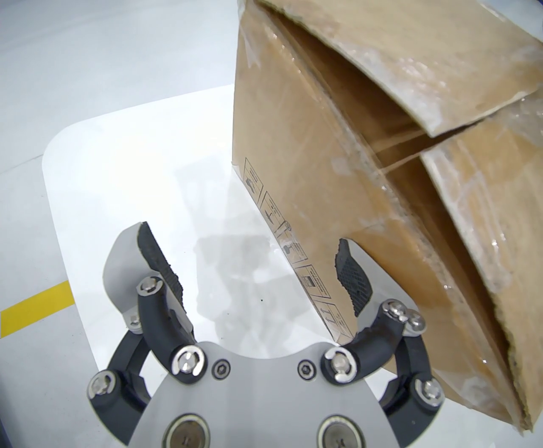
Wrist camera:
(1) Would the spot at (167,194) be more than 16 centimeters from the camera in this shot?
Solution: yes
(2) how far away is the spot at (275,140) from the camera in this shot
Solution: 12.8 centimeters
(3) Of the spot at (281,157) and the spot at (86,23), is the latter farther from the camera?
Solution: yes
(4) Okay, the spot at (160,89) versus the spot at (309,167): which one's closer to the camera?
Solution: the spot at (309,167)
(5) Tell me how far into the scene the spot at (290,158) sits, measured from the camera.
Solution: 12.3 centimeters
(6) distance from the spot at (275,140) to the spot at (281,157)?
Solution: 1.1 centimeters
